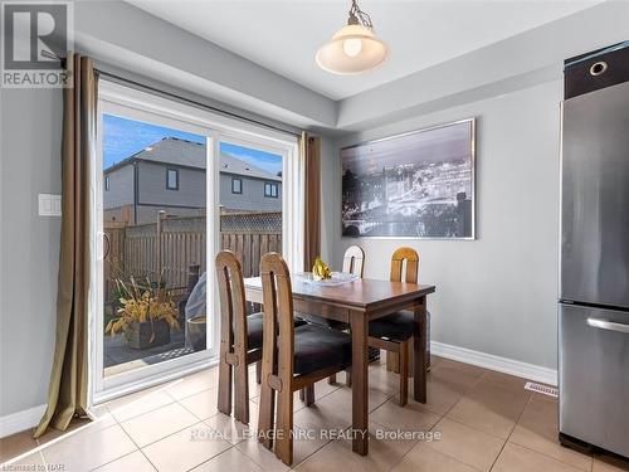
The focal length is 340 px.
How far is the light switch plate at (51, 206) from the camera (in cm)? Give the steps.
Opposite edges: (37, 205), (61, 205)
Actual span: about 14.2 cm
Span in the image = 61 - 37 = 24 px
Distance = focal length * actual span / span in the image = 340 * 14.2 / 24 = 201.2 cm
